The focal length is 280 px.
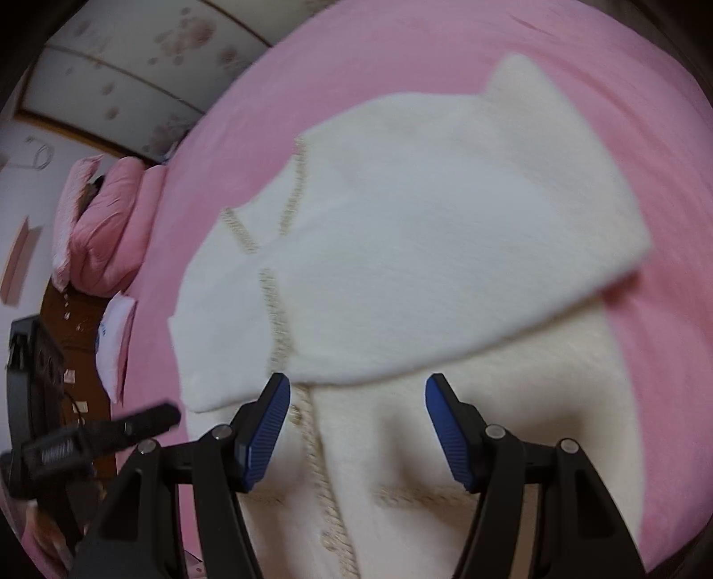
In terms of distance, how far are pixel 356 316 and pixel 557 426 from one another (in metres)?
0.15

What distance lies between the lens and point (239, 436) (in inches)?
2.91

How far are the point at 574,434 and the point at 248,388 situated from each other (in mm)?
277

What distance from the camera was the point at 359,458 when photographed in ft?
0.59

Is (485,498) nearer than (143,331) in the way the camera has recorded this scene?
Yes

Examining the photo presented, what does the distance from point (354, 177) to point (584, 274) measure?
0.670 ft

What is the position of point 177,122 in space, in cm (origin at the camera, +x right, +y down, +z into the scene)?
(-129.4, -133.4, 131.5)

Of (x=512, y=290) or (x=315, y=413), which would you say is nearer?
(x=512, y=290)

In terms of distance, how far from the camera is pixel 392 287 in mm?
187

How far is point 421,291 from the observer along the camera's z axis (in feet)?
0.57

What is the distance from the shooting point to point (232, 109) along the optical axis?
0.67 m

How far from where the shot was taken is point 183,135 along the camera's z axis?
4.421ft

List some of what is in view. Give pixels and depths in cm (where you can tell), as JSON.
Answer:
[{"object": "small white pillow", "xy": [116, 343]}, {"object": "folded sleeve", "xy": [446, 267], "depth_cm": 16.9}, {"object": "cardigan", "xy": [550, 382], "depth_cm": 12.4}]

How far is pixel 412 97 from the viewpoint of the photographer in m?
0.22

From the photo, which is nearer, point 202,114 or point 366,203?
point 366,203

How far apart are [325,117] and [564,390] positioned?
0.42 meters

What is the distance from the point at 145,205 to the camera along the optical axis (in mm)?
875

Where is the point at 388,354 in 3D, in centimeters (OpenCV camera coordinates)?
(2.2, 3.2, 18.2)
